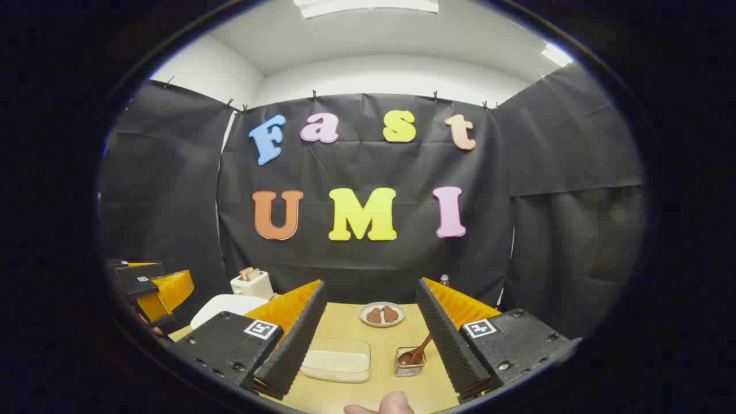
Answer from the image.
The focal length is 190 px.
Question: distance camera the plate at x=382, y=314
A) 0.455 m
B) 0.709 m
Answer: B)

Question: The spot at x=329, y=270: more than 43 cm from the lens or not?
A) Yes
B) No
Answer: A)

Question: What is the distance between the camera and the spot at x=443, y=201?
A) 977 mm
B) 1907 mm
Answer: A)

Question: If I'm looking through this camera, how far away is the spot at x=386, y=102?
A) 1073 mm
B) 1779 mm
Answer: A)

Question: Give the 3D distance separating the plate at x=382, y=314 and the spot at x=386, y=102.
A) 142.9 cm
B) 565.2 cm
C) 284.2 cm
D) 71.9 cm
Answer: A)

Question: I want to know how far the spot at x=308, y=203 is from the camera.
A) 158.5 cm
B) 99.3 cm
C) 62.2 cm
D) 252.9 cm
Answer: B)

